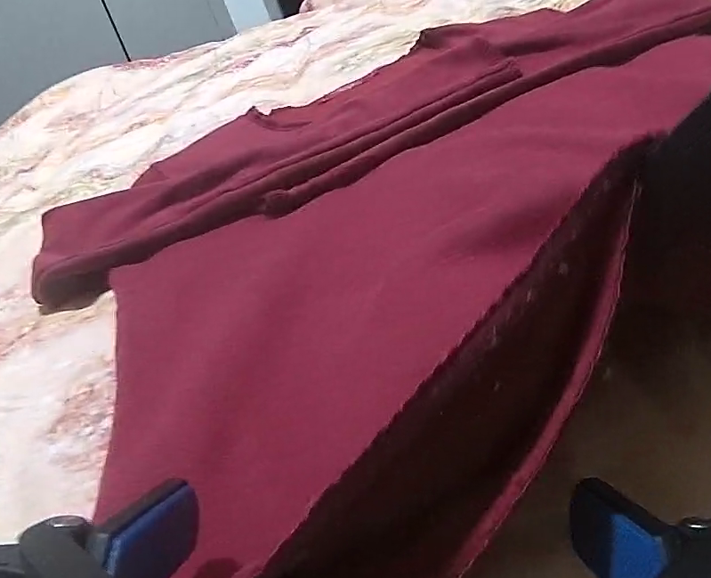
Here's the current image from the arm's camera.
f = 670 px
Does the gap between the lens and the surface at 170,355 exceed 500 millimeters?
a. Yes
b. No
b

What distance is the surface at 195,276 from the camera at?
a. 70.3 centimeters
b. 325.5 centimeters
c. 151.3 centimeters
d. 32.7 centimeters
d

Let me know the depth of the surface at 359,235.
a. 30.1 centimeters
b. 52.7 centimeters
a

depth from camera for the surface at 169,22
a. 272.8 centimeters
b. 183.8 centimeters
a

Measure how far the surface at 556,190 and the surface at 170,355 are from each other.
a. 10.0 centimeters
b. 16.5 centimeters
b

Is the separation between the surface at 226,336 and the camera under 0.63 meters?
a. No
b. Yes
b

